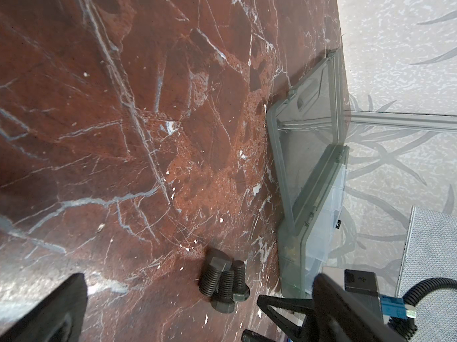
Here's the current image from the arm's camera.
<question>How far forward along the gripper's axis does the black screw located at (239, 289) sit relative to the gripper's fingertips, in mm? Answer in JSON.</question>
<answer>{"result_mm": 114}</answer>
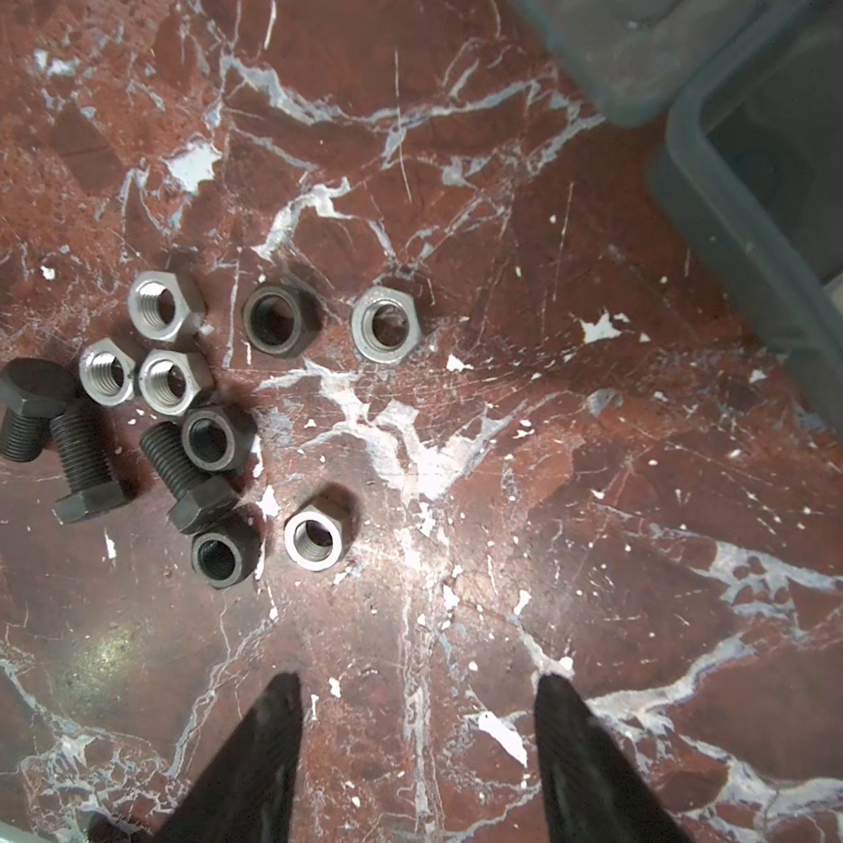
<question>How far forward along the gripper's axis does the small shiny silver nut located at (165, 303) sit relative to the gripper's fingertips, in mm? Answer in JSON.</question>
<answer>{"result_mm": 126}</answer>
